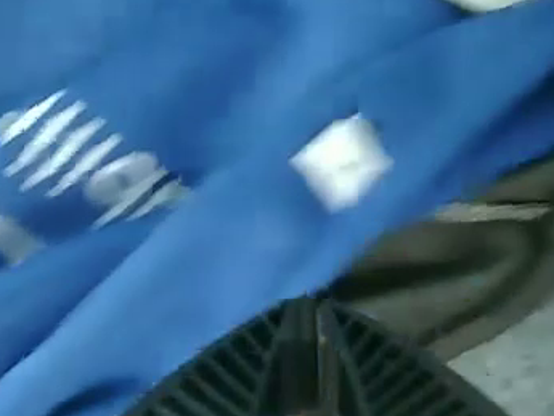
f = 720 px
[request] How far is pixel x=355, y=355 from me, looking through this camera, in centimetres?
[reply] 11.5 centimetres
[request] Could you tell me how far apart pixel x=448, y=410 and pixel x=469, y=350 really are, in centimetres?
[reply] 10.9 centimetres
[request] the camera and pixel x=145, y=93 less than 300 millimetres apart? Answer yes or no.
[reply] Yes
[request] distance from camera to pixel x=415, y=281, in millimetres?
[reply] 202 millimetres
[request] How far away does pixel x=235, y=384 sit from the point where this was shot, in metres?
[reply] 0.107 metres
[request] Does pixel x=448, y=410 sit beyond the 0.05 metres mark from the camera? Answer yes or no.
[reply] Yes
